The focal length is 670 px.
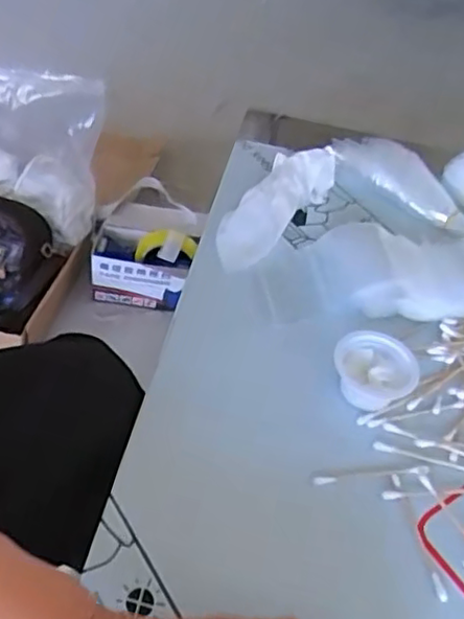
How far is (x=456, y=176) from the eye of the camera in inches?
23.22

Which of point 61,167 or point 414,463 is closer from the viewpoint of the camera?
point 414,463

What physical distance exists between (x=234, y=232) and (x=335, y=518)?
0.230 meters

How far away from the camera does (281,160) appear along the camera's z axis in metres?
0.559

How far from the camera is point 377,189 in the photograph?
0.593m

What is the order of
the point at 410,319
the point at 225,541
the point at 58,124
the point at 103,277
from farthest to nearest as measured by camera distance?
the point at 103,277 > the point at 58,124 > the point at 410,319 > the point at 225,541

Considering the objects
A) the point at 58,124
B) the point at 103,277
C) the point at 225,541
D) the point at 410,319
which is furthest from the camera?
the point at 103,277

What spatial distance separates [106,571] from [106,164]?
110.2cm

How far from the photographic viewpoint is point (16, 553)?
0.284 meters

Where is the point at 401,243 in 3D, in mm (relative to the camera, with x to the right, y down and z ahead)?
(134, -53, 525)

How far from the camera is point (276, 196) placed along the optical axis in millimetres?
537

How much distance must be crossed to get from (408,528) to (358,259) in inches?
8.17

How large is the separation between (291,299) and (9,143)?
665mm

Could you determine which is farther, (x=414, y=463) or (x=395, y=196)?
(x=395, y=196)

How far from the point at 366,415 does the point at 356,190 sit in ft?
0.796

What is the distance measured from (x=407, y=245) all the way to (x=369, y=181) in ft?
0.314

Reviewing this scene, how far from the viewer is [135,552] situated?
1.199ft

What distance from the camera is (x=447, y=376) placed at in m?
0.458

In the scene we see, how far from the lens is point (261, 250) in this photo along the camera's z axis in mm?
528

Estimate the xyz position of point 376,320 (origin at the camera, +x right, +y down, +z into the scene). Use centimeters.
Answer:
(10.6, 0.8, 48.8)

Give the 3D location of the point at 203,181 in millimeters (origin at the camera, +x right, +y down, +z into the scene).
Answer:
(-65, -289, 1489)

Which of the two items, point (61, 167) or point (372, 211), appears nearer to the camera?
point (372, 211)

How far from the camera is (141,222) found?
1122mm
